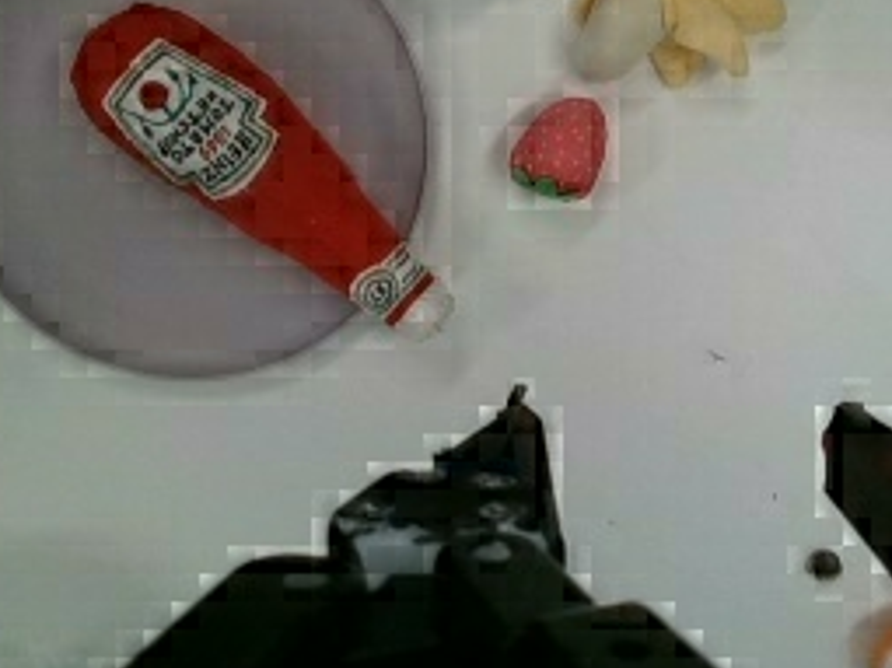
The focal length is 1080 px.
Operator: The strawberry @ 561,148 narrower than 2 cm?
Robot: no
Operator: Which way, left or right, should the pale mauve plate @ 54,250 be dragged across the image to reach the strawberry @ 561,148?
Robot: right
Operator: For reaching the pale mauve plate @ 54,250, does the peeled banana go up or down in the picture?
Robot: down
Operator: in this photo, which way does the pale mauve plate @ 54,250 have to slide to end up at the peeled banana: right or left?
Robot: right
